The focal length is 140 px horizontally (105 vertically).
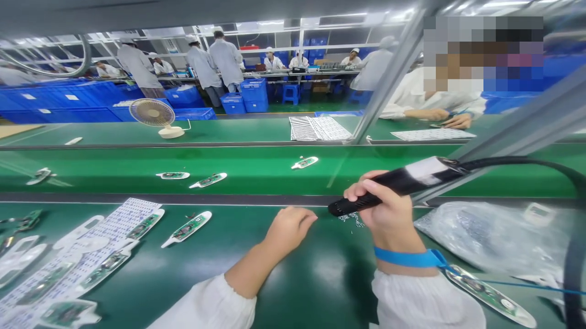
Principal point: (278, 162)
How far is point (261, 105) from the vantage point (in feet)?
9.856

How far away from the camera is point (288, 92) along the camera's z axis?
3.332 m

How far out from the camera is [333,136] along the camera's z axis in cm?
66.7

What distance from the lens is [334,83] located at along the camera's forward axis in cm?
408.5

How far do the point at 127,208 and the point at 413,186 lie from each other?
2.168ft

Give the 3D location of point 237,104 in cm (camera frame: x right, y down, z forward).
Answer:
(-88.2, -165.0, 301.5)

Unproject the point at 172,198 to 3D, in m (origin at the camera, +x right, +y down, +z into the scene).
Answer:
(-0.320, 0.144, 0.427)

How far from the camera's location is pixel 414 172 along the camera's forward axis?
17.0 cm

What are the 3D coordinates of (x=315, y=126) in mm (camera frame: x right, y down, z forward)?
(198, -258, 753)

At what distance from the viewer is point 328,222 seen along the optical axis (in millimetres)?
468

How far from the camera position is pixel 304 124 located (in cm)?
78.1

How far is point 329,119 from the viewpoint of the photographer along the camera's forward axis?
83.8 centimetres

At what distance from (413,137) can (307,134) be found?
0.477 metres

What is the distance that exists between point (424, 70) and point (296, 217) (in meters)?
1.135

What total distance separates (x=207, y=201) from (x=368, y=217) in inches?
15.46

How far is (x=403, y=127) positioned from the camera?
0.857 m
